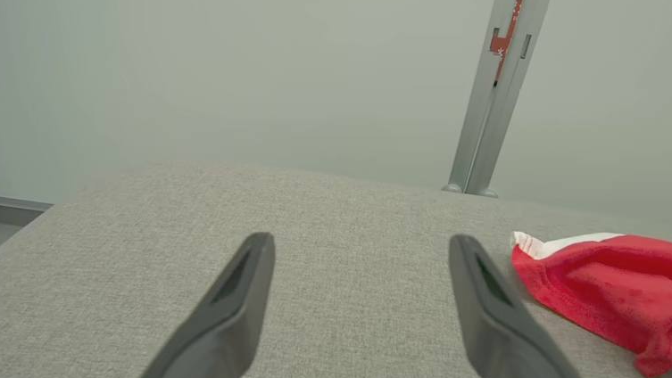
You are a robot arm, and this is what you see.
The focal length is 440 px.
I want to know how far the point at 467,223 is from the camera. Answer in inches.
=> 15.5 in
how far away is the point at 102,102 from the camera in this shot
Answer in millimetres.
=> 773 mm
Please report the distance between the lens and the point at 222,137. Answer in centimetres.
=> 78.1 cm
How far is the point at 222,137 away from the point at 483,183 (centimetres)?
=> 46.7 cm
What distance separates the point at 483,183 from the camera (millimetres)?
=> 770 mm
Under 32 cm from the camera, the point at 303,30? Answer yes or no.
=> no
